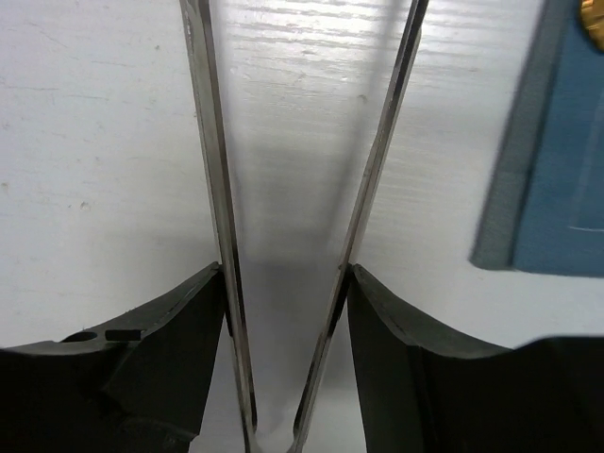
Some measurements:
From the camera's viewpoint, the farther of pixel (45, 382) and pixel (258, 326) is pixel (258, 326).
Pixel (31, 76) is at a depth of 139 millimeters.
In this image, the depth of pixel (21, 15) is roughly 132 millimeters.
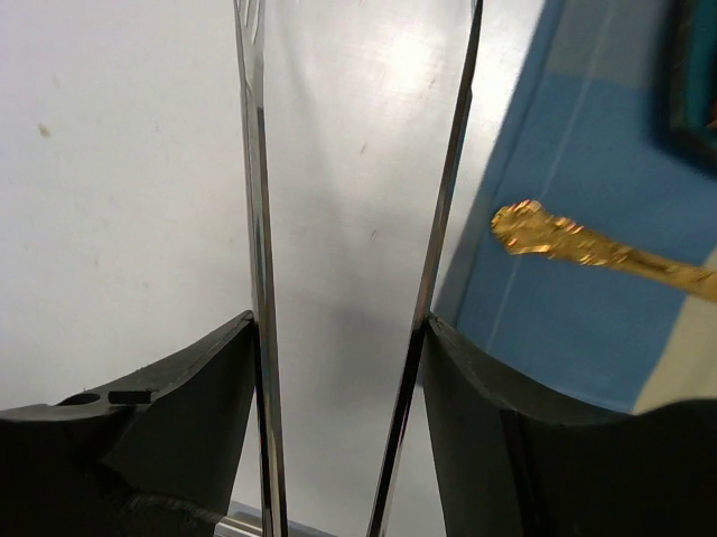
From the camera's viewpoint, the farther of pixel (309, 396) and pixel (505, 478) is pixel (309, 396).
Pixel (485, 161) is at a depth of 217 millimeters.
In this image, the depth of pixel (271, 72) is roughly 222 millimeters.
